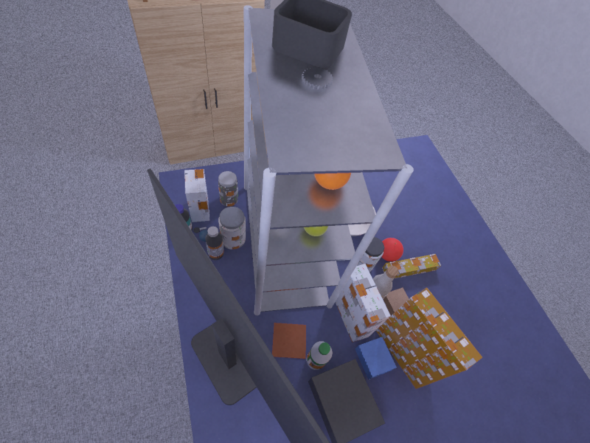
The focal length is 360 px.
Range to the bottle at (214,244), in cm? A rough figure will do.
110 centimetres from the camera.
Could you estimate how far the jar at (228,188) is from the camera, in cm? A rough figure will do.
The depth is 121 centimetres.
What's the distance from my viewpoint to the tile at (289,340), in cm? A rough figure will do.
I'd estimate 107 centimetres.
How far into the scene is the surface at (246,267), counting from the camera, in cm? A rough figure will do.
It's 118 centimetres away.
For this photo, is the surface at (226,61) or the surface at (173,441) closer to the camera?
The surface at (173,441), it seems.
